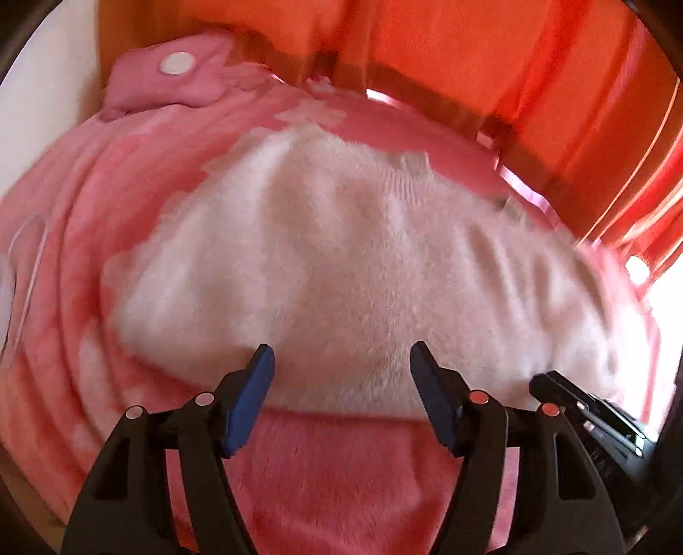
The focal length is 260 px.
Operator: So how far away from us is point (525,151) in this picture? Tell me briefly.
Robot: About 0.338 meters from the camera.
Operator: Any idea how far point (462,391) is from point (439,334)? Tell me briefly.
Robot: 0.086 meters or so.
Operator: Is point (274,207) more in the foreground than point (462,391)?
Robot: no
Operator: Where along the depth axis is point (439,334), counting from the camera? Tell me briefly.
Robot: About 0.158 meters.
